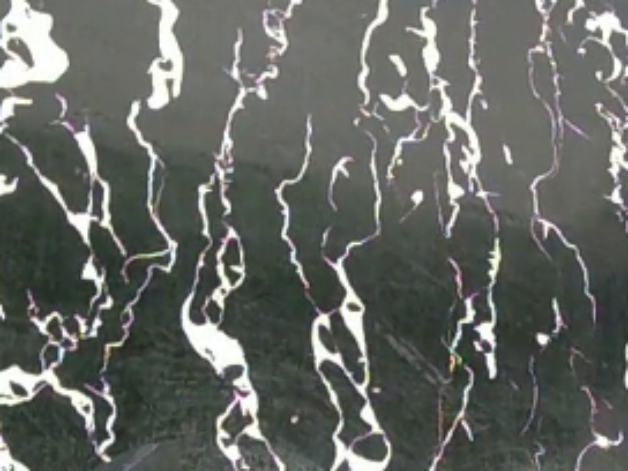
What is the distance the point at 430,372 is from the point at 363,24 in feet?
0.56

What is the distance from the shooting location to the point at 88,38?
400mm

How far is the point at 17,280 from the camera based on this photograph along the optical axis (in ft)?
1.17

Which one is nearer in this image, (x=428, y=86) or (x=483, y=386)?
(x=483, y=386)

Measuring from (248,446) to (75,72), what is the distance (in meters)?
0.17

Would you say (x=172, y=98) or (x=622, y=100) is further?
(x=622, y=100)

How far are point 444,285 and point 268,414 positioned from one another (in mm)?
105

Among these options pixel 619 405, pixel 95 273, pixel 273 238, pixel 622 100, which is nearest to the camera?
pixel 95 273

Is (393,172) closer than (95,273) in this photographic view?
No

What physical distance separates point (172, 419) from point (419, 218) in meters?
0.15

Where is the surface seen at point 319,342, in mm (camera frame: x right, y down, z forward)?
(3, 46, 386)

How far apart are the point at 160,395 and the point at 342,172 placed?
0.13 m

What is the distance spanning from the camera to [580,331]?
1.416ft

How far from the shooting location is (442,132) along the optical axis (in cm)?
44.3

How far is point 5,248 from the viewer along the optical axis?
0.36m

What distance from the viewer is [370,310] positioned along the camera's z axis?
39.9 cm

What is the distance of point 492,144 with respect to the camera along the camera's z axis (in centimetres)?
45.1

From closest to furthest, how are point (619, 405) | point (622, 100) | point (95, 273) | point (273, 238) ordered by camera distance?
point (95, 273), point (273, 238), point (619, 405), point (622, 100)

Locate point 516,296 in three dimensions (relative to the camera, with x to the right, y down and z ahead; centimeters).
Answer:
(9.7, 2.9, 42.6)

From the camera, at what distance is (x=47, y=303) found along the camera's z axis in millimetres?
356

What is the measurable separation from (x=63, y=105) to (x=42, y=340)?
97mm

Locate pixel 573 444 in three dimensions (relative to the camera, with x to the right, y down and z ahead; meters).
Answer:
(0.123, 0.099, 0.409)

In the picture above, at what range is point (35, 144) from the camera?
1.235 ft
